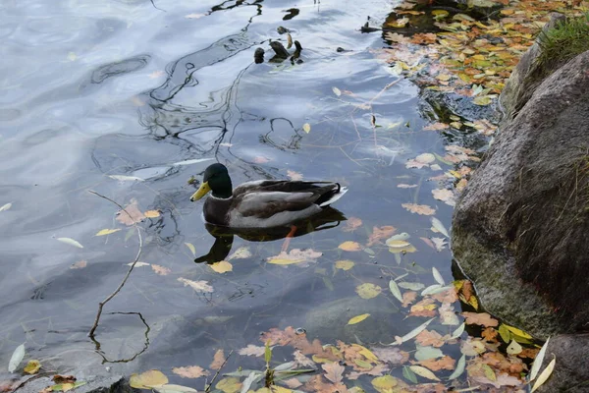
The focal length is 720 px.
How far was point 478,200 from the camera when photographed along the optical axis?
5230 mm

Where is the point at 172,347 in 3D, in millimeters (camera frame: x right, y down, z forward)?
(-826, 1018, 4891)

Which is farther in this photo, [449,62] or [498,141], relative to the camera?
[449,62]

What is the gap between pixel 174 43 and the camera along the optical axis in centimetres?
962

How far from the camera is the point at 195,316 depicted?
203 inches

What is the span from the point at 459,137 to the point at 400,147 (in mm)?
667

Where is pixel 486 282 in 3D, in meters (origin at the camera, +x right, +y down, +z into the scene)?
(1.38, 0.62, 5.21)

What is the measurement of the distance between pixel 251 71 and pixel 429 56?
2.26 metres

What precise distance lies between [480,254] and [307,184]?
1.67 meters

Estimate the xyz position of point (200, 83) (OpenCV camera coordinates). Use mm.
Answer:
(-1127, -1363, 8703)

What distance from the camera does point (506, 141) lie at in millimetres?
5238

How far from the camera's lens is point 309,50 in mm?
9414

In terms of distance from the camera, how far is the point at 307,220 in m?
6.36

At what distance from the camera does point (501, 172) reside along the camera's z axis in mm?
5105

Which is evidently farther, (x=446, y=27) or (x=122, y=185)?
(x=446, y=27)

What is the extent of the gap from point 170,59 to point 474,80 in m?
3.78

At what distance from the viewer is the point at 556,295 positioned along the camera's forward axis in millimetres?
4652

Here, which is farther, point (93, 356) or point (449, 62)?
point (449, 62)

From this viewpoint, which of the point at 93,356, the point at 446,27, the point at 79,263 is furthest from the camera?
the point at 446,27

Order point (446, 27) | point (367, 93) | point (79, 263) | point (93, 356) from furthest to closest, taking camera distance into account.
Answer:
point (446, 27) → point (367, 93) → point (79, 263) → point (93, 356)

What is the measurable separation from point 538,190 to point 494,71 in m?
4.23

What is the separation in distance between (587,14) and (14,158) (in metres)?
5.41

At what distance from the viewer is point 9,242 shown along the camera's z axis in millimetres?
6020
